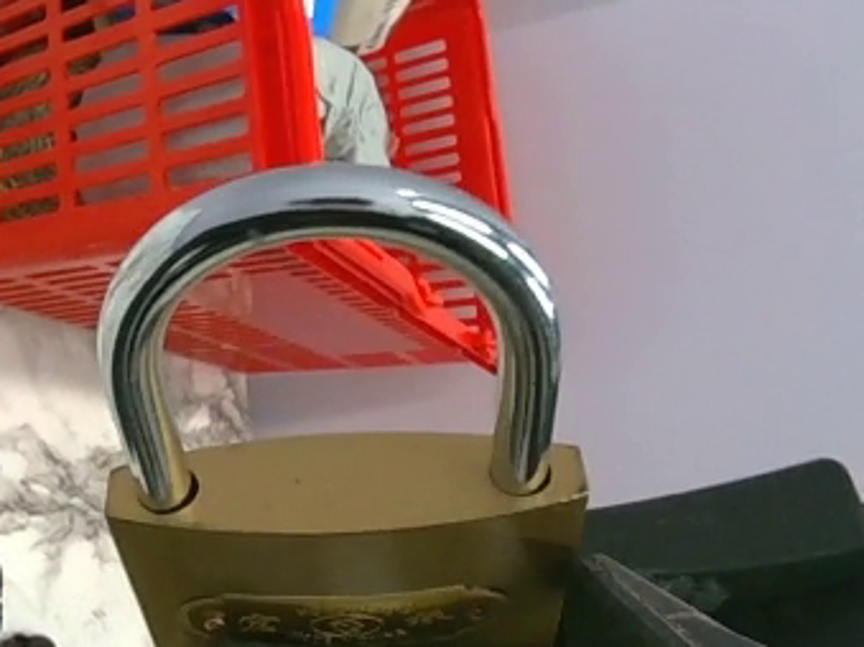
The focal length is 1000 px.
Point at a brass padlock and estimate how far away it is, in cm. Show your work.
Position in the image: (355, 541)
Opposite edges: (116, 417), (555, 408)
Size in the image = sqrt((555 - 116)^2 + (417 - 408)^2) = 439 px
Physical size: about 5.4 cm
Distance from the camera = focal length * physical size / size in the image = 1000 * 5.4 / 439 = 12.3 cm
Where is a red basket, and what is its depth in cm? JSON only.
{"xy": [85, 103], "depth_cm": 44.7}
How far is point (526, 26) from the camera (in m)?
0.85
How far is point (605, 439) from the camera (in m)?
0.81
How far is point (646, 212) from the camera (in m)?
0.81
